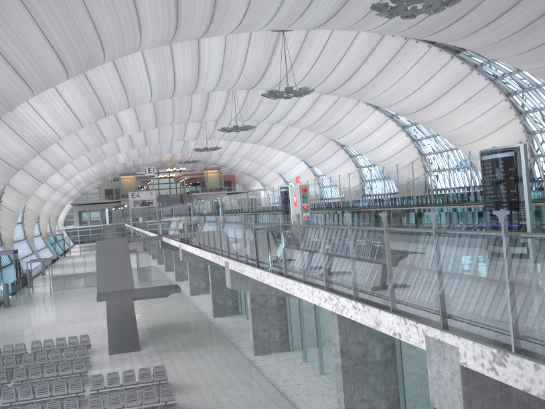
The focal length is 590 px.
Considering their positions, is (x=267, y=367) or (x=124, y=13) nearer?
(x=267, y=367)

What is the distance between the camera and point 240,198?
4144cm

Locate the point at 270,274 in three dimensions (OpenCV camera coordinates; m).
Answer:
(-0.03, 1.29, 10.96)

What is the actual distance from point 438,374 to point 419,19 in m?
33.7

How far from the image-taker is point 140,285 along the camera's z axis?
52666 mm

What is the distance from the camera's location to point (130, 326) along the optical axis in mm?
29253

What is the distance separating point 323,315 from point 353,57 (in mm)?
32407

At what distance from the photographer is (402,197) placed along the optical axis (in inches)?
744

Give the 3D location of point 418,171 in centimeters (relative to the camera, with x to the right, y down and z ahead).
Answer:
(434, -97, 1780)

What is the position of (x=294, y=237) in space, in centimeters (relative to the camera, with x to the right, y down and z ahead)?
(35, 52, 933)

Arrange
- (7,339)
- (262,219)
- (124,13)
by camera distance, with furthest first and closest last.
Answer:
(7,339), (124,13), (262,219)

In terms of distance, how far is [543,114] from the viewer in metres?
50.9

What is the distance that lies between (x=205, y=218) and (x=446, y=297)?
42.4ft

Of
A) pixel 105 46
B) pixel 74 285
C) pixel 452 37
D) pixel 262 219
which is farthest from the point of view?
pixel 74 285

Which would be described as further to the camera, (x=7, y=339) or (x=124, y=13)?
(x=7, y=339)

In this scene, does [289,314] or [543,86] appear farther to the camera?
[543,86]

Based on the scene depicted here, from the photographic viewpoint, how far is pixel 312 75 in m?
51.1

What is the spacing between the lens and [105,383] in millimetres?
22331

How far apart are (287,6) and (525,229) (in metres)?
30.3

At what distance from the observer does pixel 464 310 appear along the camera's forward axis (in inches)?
197

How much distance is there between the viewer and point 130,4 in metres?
27.6

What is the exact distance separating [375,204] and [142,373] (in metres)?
10.0

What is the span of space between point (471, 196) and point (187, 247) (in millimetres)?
10898
